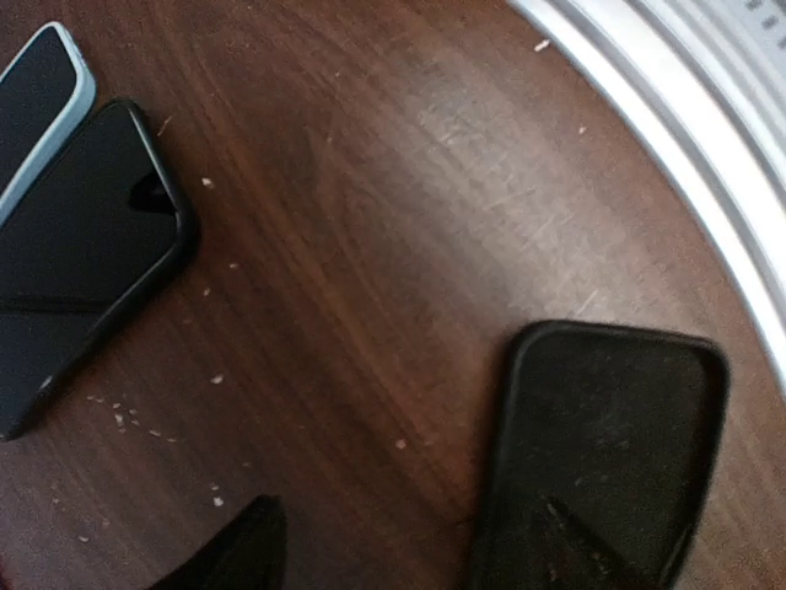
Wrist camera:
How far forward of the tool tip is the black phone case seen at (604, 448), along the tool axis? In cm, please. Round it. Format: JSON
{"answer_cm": 2}
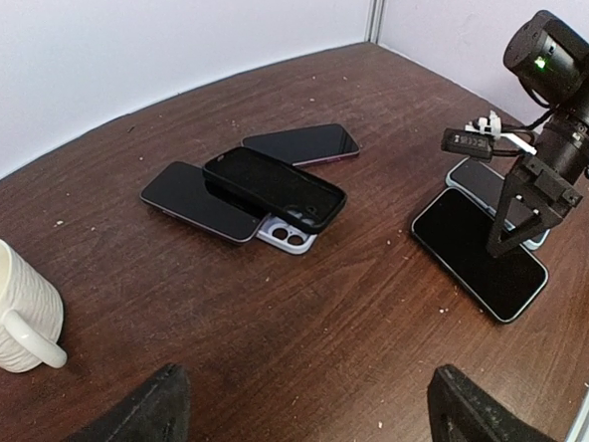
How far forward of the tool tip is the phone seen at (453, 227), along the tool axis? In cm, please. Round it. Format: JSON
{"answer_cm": 24}
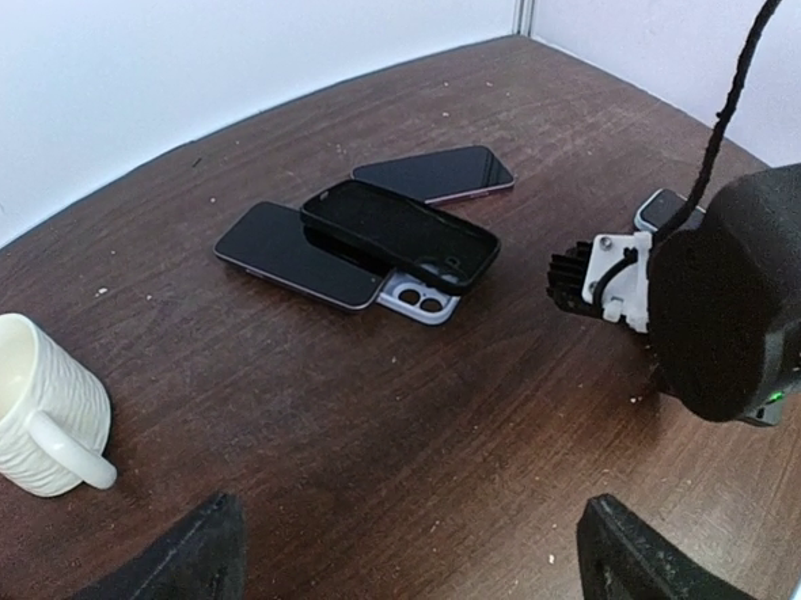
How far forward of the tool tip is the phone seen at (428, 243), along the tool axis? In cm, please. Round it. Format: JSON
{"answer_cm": 26}
